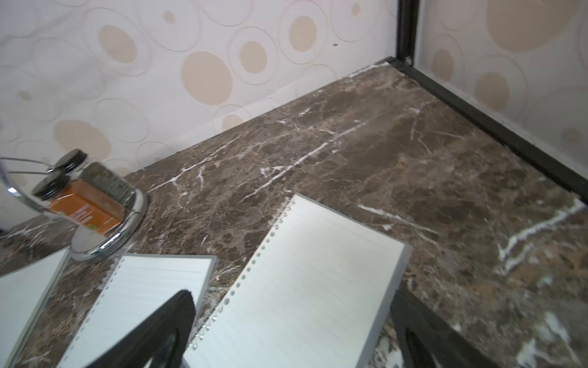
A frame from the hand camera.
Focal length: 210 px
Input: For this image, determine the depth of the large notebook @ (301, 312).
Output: around 8.0 inches
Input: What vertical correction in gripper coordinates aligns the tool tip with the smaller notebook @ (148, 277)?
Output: 6.2 inches down
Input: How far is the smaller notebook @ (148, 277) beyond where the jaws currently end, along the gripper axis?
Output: around 5.6 inches
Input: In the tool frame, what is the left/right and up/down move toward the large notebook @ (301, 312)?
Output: 0.3 inches right, then 4.3 inches down
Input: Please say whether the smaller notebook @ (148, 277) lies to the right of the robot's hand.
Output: no
